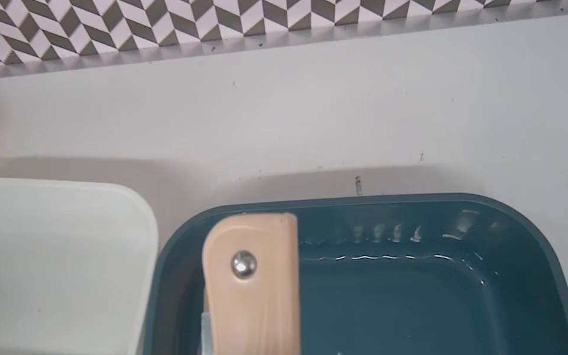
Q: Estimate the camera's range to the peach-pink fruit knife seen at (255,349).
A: It's about 82 mm away.
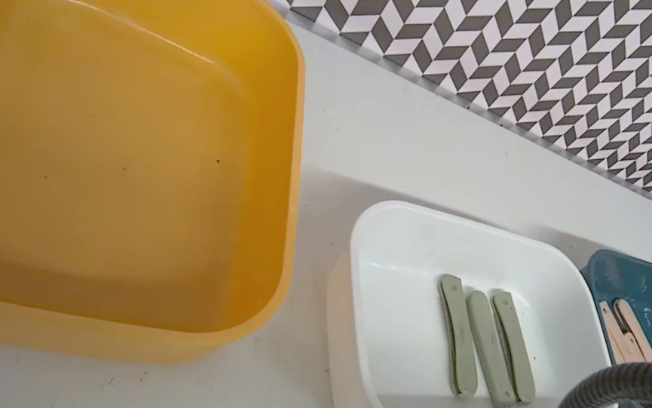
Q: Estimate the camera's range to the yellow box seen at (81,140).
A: It's about 356 mm away.
